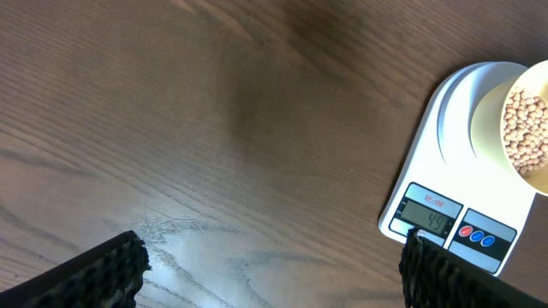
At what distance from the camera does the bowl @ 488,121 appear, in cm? about 24.1cm
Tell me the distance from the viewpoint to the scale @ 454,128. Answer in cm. about 27.0cm
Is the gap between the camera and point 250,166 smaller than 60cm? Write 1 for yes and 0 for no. 1
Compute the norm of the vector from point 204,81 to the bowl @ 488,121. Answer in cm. about 26.1cm
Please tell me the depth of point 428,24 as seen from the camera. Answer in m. about 0.309m
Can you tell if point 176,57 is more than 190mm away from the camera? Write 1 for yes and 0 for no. 1
